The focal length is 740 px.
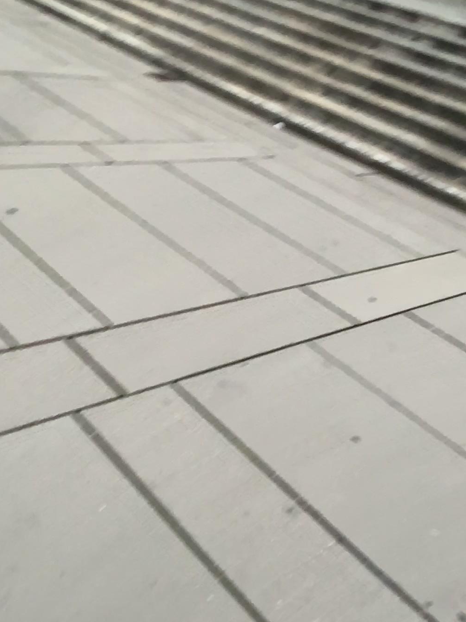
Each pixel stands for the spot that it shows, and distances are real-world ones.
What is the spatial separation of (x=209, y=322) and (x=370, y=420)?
2.66ft

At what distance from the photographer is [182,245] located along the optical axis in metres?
3.87

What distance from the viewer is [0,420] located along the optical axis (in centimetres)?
233

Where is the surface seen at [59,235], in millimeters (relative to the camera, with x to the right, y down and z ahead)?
(-853, -374, 3639)

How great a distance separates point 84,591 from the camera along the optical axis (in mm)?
1849

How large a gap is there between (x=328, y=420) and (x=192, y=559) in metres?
0.89

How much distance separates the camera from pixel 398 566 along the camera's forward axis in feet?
7.08

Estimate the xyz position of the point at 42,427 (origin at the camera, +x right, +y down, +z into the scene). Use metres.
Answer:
(-0.59, 0.36, 2.34)

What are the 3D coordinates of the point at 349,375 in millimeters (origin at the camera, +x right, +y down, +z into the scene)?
(478, 259, 3054)

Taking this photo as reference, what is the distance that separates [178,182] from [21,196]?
1.10 m

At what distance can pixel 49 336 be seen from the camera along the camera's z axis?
2.80m

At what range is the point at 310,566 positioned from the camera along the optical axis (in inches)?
82.2

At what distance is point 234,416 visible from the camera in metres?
2.62

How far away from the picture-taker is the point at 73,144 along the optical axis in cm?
488

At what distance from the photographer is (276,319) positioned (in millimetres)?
3356

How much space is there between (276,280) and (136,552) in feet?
6.46
